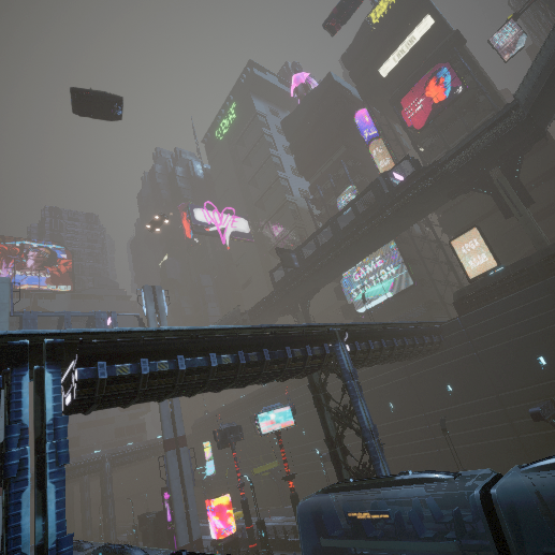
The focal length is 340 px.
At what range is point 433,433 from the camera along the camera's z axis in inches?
1053

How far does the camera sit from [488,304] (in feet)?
81.7

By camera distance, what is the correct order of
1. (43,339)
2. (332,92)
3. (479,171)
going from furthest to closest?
(332,92) > (479,171) > (43,339)

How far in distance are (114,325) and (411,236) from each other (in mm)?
35525

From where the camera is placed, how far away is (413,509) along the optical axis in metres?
10.7

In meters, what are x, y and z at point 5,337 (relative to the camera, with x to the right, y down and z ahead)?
(-7.67, 1.72, 9.84)

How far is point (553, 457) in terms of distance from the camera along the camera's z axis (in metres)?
8.39

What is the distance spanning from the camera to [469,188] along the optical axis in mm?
30027

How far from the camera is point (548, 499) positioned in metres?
18.9

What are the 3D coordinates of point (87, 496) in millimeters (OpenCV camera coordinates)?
(-33416, 38686, 59440)

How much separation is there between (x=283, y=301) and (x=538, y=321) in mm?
28106

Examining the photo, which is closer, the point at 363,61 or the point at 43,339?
the point at 43,339

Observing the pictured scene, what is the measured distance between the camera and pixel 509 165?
27.6 meters

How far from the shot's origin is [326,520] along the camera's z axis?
43.0 feet

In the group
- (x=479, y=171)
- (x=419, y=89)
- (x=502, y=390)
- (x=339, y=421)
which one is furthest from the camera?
(x=419, y=89)

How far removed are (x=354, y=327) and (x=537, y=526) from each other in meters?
12.4

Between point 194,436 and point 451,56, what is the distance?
63389 mm

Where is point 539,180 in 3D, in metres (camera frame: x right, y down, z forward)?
(25.21, -9.22, 32.92)

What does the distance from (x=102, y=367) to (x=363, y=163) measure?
49816 millimetres

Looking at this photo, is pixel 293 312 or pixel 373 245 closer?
pixel 373 245

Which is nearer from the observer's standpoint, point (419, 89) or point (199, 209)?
point (419, 89)

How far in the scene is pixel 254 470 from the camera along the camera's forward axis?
1509 inches

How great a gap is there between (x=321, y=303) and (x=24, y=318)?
131ft
